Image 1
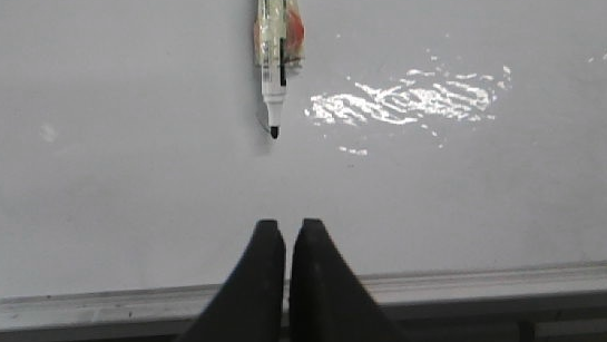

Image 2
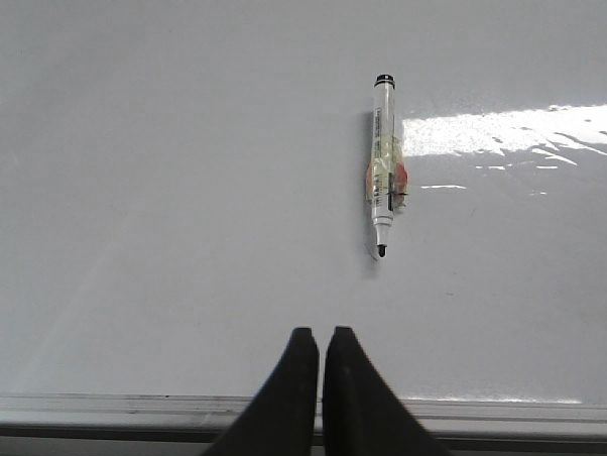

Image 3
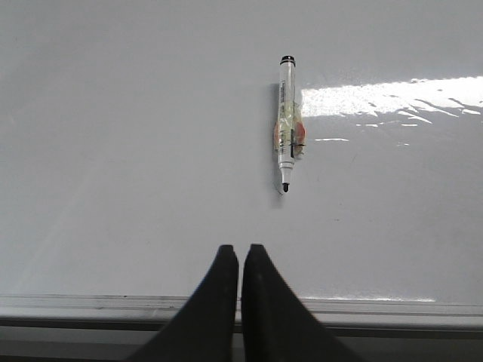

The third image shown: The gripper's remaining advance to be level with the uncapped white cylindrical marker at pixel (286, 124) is 0.237 m.
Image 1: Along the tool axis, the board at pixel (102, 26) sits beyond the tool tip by 0.227 m.
